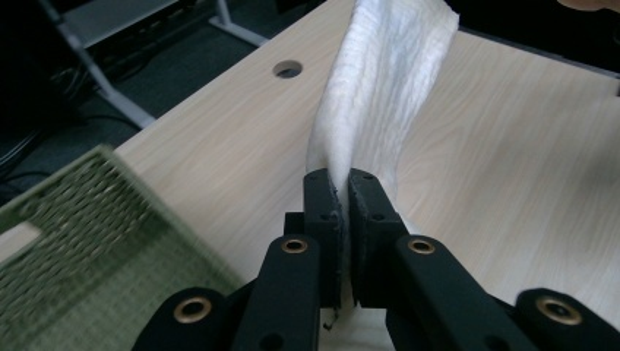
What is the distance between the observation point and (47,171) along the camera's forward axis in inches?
53.13

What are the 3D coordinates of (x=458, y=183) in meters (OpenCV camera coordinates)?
(0.173, 0.009, 0.370)

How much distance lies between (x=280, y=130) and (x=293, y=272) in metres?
0.389

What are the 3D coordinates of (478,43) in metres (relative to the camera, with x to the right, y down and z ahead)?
(0.279, -0.220, 0.522)

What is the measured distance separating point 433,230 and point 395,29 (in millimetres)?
236

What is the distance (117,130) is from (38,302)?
134.4 cm

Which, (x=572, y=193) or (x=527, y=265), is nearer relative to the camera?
(x=527, y=265)

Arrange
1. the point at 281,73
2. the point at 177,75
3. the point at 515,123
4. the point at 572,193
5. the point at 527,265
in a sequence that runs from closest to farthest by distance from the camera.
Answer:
the point at 527,265 → the point at 572,193 → the point at 515,123 → the point at 281,73 → the point at 177,75

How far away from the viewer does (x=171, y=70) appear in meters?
1.681

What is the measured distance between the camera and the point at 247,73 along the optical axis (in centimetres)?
52.1

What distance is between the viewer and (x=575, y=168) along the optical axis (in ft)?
1.219

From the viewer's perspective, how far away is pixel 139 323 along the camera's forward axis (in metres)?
0.303

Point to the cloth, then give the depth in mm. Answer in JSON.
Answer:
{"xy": [380, 95], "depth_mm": 152}

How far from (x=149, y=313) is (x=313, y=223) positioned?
0.996ft

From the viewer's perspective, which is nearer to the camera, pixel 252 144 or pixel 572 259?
pixel 572 259

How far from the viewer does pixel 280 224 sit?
0.356 meters

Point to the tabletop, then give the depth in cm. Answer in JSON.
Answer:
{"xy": [513, 167], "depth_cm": 37.8}

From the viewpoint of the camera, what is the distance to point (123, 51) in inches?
70.37

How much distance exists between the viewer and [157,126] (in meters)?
0.464
